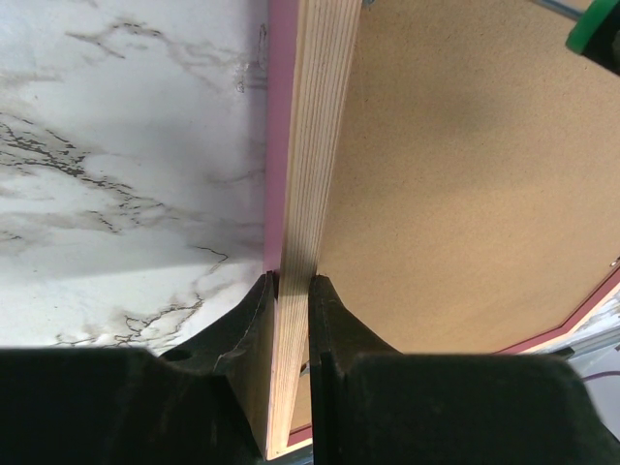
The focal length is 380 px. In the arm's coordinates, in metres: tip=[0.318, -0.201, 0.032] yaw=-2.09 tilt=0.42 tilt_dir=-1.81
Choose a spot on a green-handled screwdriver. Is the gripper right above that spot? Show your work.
Green-handled screwdriver: at (593, 39)
Spot straight below the gripper: (296, 284)
Gap right in the image ≈ 0.039 m
Gap up in the image ≈ 0.097 m
Image right, in the arm's axes = (cos(yaw), sin(yaw)) = (cos(-2.09), sin(-2.09)) = (-0.496, -0.868)
Image up, in the arm's axes = (-sin(yaw), cos(yaw)) = (0.868, -0.496)
Move = gap right × image right + gap up × image up = 0.039 × (-0.496, -0.868) + 0.097 × (0.868, -0.496) = (0.065, -0.082) m
New position = tip + move = (0.318, -0.201) + (0.065, -0.082) = (0.383, -0.283) m
Distance to move = √(0.065² + (-0.082)²) = 0.105 m
Lined up (within 0.02 m)? 0.105 ≥ 0.02, so no
